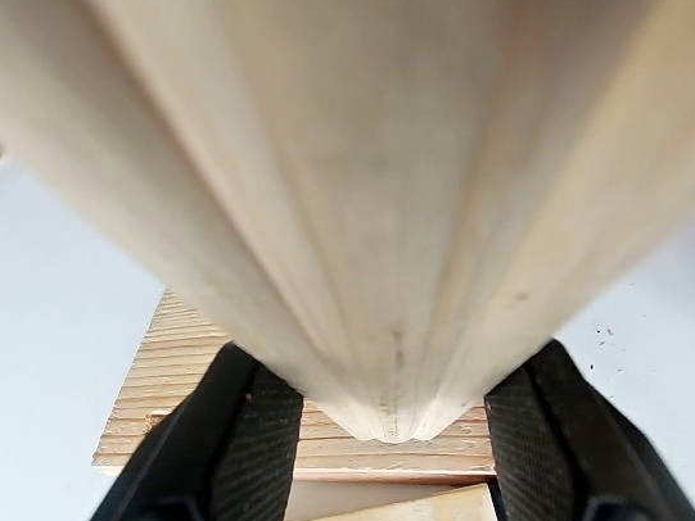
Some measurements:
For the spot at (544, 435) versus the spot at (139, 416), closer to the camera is the spot at (544, 435).
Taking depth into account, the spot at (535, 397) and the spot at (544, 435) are 0.6 cm apart.
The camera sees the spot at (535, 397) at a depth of 6.0 cm.
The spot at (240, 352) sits 7.2 cm from the camera.
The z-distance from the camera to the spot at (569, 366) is 6.4 cm.
